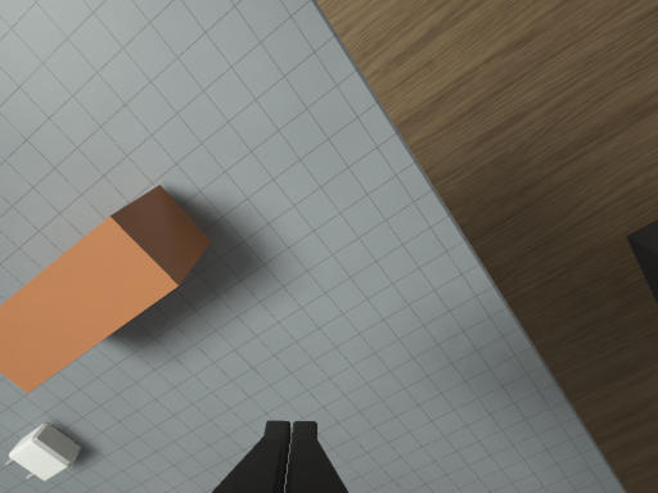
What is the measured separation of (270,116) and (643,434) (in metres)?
2.043

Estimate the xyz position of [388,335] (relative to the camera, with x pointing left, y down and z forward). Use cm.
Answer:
(-4.0, 5.9, 26.3)

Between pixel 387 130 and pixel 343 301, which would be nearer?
pixel 387 130

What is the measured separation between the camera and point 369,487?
0.321 m

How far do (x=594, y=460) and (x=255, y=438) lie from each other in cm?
26.2

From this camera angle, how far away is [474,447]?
0.992ft

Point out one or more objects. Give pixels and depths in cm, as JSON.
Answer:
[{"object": "plug", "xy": [45, 452], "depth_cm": 28.4}, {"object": "block", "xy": [97, 286], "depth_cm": 18.8}]

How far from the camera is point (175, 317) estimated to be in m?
0.259

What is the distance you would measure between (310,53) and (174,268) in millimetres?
125

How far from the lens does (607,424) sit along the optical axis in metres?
1.556

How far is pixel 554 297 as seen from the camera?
133.3cm

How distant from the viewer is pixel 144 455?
309mm

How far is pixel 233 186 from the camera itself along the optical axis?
8.82 inches

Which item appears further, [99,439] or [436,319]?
[99,439]

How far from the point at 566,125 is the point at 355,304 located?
1.143 metres

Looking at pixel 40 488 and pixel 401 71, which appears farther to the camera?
pixel 401 71

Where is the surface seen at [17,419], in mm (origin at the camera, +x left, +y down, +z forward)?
(233, 129, 296)

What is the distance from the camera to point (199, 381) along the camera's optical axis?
28.0cm
